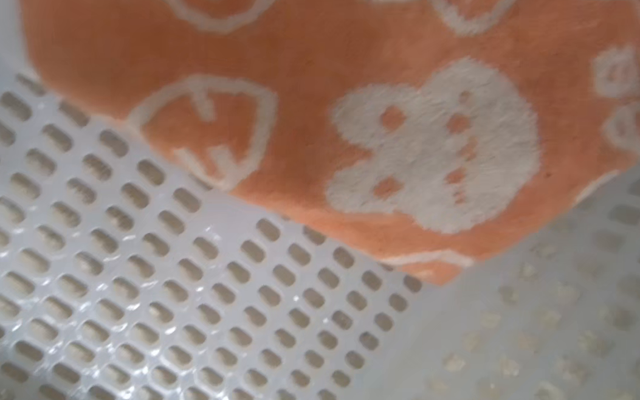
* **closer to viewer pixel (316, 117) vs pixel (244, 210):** Pixel (316, 117)
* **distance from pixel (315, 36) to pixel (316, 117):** 21mm
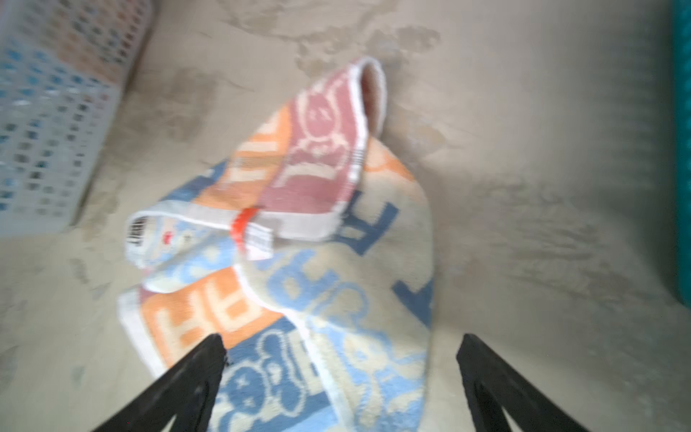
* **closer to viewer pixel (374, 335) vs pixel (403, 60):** Pixel (374, 335)
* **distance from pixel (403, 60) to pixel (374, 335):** 196mm
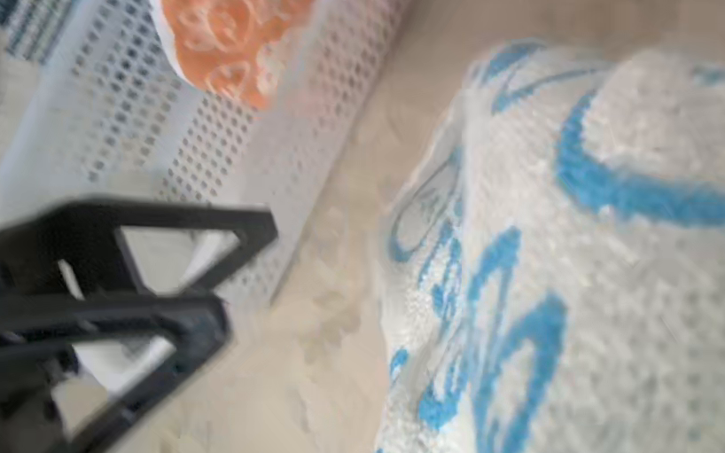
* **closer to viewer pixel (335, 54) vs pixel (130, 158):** Pixel (335, 54)
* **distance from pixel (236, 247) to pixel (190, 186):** 324mm
